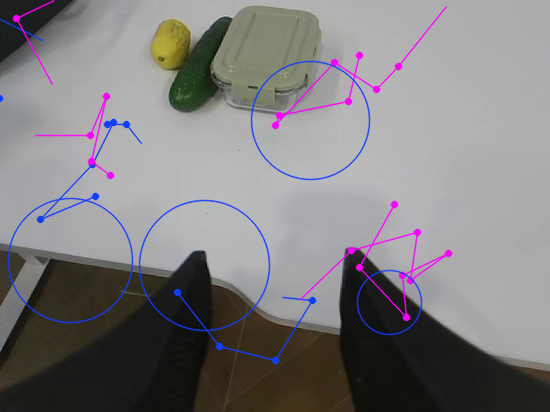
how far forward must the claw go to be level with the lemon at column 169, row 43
approximately 17 in
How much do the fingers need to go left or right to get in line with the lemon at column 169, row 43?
4 in left
